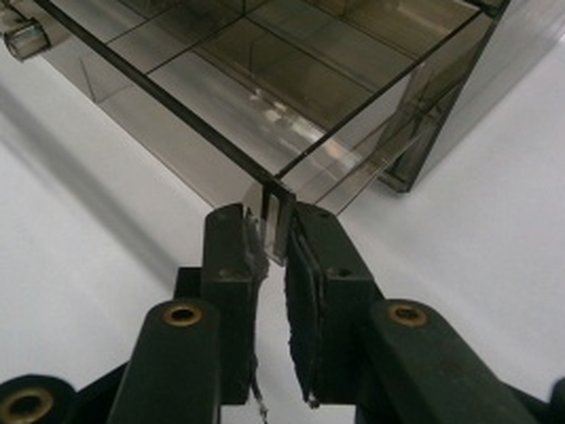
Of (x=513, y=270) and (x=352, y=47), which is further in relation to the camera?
(x=352, y=47)

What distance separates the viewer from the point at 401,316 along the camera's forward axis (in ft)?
0.242

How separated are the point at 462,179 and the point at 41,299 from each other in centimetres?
15.6

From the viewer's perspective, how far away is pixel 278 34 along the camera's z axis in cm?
22.3

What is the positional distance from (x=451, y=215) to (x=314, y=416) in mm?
86

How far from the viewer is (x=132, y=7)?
0.231m

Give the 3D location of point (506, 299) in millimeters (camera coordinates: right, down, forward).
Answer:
(71, 28, 155)

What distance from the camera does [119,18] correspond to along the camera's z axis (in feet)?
0.744

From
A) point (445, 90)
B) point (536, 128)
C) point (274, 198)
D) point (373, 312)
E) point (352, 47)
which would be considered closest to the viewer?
point (373, 312)

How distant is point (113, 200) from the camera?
6.43 inches

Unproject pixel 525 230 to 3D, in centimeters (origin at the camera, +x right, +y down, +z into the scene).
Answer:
(8.4, 0.6, 17.1)

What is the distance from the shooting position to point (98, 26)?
0.731 ft

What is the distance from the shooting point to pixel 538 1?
0.139 metres

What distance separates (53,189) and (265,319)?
9.3cm

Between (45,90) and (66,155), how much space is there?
0.042 m

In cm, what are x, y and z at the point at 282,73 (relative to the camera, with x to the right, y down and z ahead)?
(-0.1, -6.2, 20.7)

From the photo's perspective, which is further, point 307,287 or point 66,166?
point 66,166

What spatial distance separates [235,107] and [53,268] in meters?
0.097

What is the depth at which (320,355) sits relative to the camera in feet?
0.248

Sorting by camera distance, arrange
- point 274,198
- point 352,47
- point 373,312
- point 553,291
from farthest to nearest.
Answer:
1. point 352,47
2. point 553,291
3. point 274,198
4. point 373,312

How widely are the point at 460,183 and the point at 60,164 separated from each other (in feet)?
0.500

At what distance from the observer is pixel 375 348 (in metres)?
0.068

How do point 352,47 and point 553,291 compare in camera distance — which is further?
point 352,47
